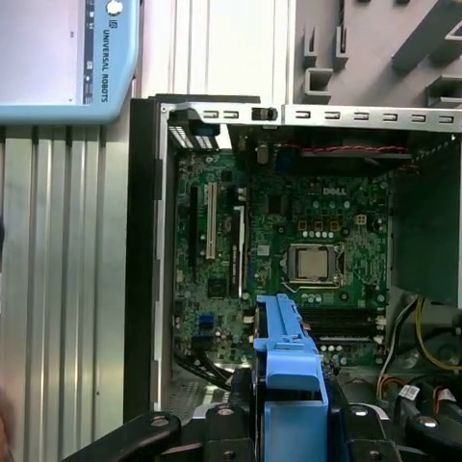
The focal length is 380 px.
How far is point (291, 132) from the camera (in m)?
0.305
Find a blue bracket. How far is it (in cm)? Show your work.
Position in the image: (295, 423)
Endpoints: (266, 381), (322, 375)
Span in the image = sqrt((322 - 266)**2 + (381 - 375)**2) = 56 px
Physical span ~ 2.0 cm
Distance from the camera = focal length * physical span / span in the image = 380 * 2.0 / 56 = 13.6 cm
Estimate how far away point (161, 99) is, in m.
0.293
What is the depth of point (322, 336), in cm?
43.0
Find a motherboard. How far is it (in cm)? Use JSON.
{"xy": [263, 230], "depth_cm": 43.9}
